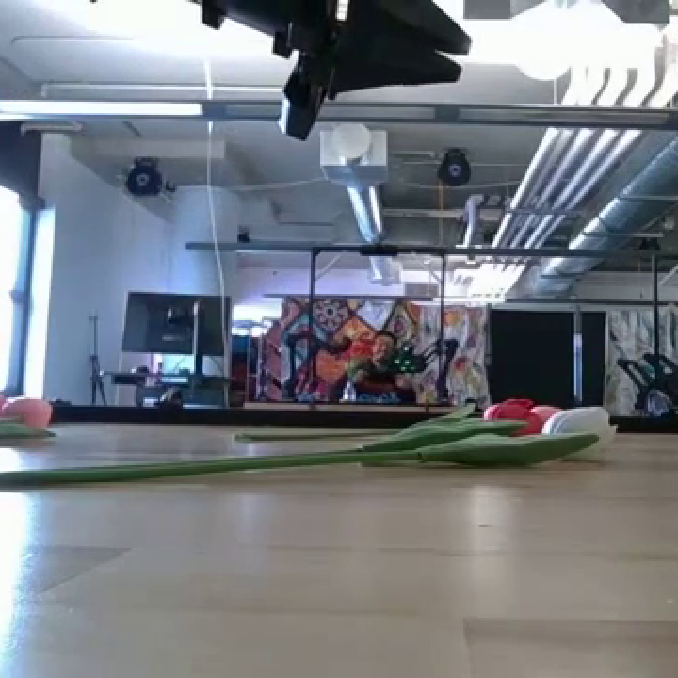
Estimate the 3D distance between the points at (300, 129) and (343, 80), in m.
0.06
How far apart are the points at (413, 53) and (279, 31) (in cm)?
7.8
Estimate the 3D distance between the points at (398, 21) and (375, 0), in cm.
1.6
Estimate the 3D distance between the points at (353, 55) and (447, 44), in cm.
5.6
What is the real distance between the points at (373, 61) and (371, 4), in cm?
4.5
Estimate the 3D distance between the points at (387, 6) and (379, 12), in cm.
0.5
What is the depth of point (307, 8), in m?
0.37
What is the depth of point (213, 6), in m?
0.33
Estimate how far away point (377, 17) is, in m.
0.32
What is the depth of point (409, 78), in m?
0.36
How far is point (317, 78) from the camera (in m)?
0.37
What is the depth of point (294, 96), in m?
0.38
